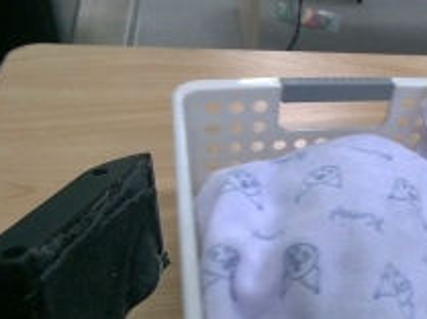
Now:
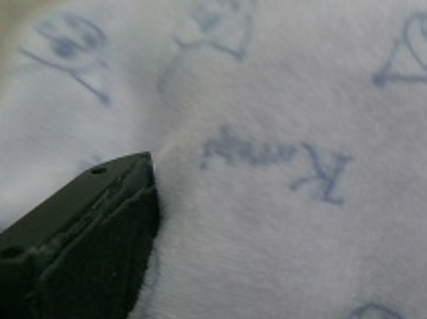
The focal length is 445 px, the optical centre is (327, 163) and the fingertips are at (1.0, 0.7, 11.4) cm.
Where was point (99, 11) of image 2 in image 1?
[255, 171]
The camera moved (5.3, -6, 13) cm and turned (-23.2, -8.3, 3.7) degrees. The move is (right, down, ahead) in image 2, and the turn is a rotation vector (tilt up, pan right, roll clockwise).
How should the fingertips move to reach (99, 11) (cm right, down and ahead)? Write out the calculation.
Match in image 1: (255, 171)
Lens distortion: small
Corrected for the turn = (255, 171) rotated by (23.2, 8.3, -3.7) degrees = (312, -14)
Parallax in x = 312 - 99 = 213 px
Pixels from centre = 312 - 327 = -15 px
Depth = (focal length × move right - pixels from centre × move ahead) / parallax = (445 × 5.3 - (-15) × 13) / 213 = (2358.5 - (-195)) / 213 = 2553.5 / 213 = 12.0 cm
Right of the camera = (x - centre x) × depth / focal length = (99 - 327) × 12.0 / 445 = -6.1 cm
Down from the camera = (y - centre y) × depth / focal length = (11 - 163) × 12.0 / 445 = -4.1 cm
Offset = (right, down, depth) - fingertips = (-6.1, -4.1, 12.0) - (1.0, 0.7, 11.4) = (-7.1, -4.8, 0.6) cm
Between the fingers? no
